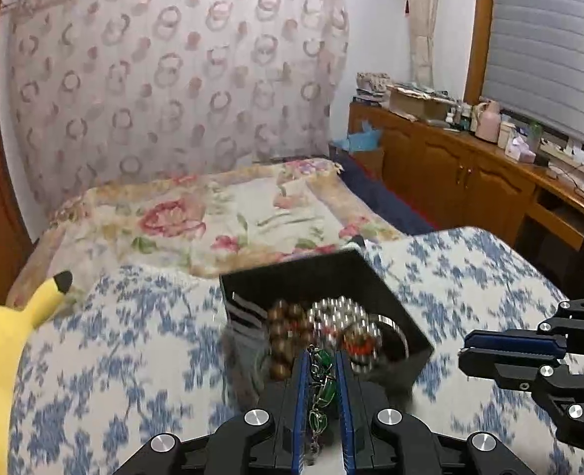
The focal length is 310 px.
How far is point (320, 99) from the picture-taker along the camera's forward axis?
6.722 feet

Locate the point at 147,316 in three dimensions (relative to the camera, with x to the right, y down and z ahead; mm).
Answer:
(-150, 75, 281)

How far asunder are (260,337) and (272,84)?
6.662 feet

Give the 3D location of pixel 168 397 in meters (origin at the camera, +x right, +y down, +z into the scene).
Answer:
(-0.104, 0.124, 0.208)

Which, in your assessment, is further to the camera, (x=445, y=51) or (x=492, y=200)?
(x=445, y=51)

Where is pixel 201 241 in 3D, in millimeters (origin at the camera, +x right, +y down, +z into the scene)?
(-277, 6, 906)

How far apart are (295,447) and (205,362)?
0.196 metres

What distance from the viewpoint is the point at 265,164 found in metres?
2.195

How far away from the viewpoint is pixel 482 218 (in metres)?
1.299

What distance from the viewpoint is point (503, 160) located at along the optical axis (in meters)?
1.136

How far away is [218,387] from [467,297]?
284mm

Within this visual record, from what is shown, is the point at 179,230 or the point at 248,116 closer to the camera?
the point at 179,230

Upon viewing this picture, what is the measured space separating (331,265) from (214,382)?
0.147 metres

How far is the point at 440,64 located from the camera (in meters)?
1.741

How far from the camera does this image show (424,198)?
5.462 feet

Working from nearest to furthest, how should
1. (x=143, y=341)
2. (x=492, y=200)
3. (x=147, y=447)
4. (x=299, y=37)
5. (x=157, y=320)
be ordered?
(x=147, y=447) < (x=143, y=341) < (x=157, y=320) < (x=492, y=200) < (x=299, y=37)

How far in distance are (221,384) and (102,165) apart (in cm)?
200.9

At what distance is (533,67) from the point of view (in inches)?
45.82

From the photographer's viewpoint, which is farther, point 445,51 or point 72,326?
point 445,51

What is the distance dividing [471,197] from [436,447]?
157.3cm

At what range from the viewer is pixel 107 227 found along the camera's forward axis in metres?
0.972

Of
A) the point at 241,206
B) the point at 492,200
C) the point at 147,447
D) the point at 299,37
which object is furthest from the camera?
the point at 299,37

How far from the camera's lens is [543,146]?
122.0cm
